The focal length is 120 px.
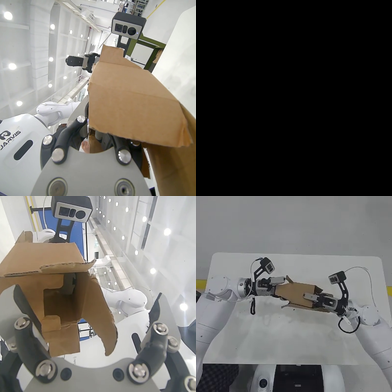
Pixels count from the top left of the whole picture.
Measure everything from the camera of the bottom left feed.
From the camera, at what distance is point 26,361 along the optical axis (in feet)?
0.20

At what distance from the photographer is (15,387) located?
67 mm

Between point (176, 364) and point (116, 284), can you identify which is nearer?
point (176, 364)

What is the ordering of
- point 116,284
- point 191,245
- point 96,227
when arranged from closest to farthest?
point 191,245, point 116,284, point 96,227

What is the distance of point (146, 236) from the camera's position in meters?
5.08

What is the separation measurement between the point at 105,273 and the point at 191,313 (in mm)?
4255

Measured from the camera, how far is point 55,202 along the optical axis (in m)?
0.18

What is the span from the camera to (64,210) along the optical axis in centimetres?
19.2

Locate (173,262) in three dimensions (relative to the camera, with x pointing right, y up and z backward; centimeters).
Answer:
(261.6, 109.0, -419.3)

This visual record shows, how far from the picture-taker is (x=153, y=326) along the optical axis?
0.268 ft

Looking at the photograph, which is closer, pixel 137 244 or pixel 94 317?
pixel 94 317

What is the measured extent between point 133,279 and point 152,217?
2.68 meters

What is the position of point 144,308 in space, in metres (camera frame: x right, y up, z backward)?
(0.208, -0.067, -0.564)

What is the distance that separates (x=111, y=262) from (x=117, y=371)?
693.0 centimetres

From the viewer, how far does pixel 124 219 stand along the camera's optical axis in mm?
5853

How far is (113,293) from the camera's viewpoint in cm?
60.3

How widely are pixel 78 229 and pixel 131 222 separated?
368.6 cm

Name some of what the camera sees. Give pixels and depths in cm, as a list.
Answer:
- carton (39, 271): 9.9 cm
